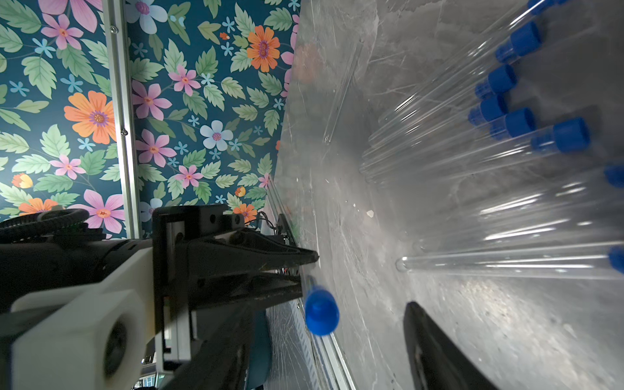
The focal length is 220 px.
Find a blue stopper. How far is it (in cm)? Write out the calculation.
Position in the image: (570, 133)
Edges: (567, 121), (576, 151)
Apparent size = sqrt((576 - 567)**2 + (151 - 121)**2) = 31 px
Real size ~ 1.6 cm
Distance from the camera = focal length * real size / apparent size = 220 * 1.6 / 31 = 11.4 cm
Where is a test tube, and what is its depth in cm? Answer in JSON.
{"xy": [581, 267], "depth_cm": 11.3}
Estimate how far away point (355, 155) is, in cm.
30.0
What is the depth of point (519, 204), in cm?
13.8
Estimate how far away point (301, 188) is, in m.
0.481
